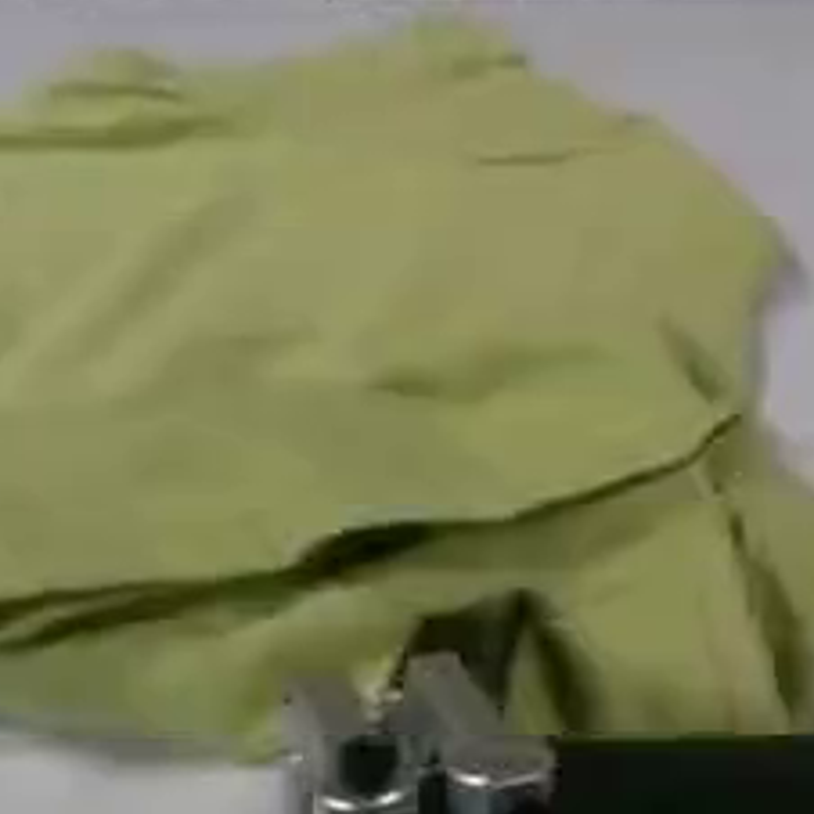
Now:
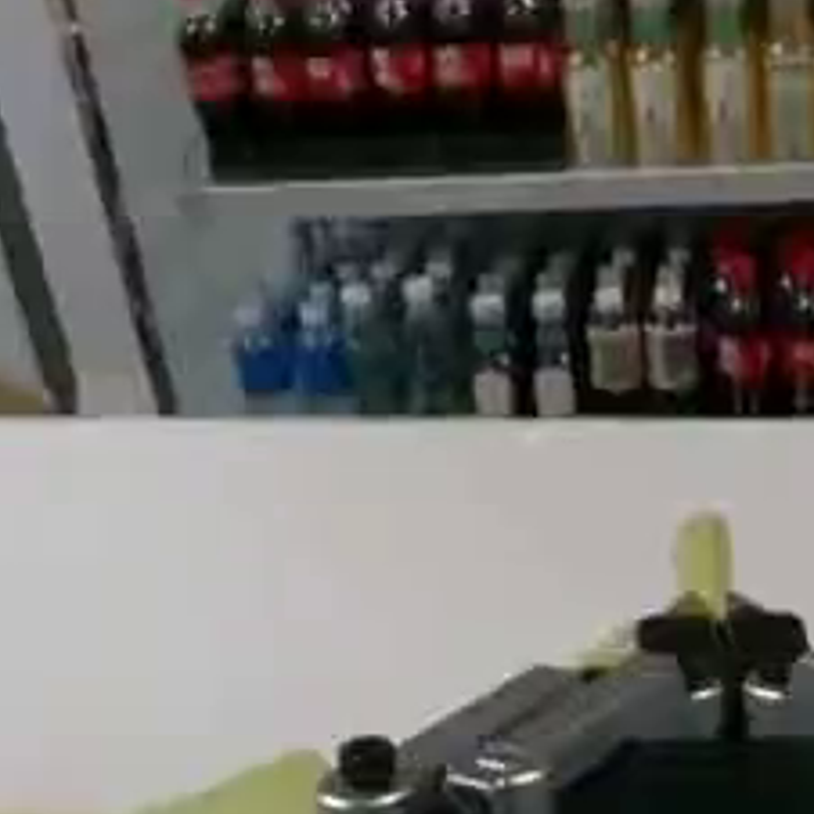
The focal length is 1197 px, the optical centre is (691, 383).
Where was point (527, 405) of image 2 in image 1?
hidden
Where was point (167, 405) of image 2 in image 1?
out of view
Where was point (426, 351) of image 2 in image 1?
hidden
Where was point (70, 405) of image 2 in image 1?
out of view
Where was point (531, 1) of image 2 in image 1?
out of view
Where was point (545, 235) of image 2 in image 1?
out of view
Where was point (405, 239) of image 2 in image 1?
out of view
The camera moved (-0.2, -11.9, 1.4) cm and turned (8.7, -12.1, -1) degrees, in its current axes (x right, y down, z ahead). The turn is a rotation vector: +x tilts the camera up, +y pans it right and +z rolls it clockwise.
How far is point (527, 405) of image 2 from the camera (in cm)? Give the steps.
In image 1: hidden, so can't triangulate
Depth by eye ≈ 142.7 cm
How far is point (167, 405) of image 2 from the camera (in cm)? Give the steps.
In image 1: out of view, so can't triangulate
Depth by eye ≈ 134.3 cm
